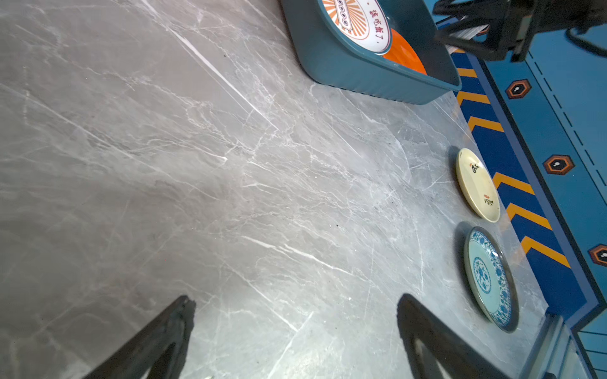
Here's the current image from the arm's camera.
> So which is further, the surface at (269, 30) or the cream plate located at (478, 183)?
The cream plate located at (478, 183).
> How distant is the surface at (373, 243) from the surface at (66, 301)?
26.0 centimeters.
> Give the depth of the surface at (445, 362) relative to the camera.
6.9 centimeters.
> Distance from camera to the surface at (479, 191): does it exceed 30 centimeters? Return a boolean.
True
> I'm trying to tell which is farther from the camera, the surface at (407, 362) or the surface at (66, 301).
The surface at (407, 362).
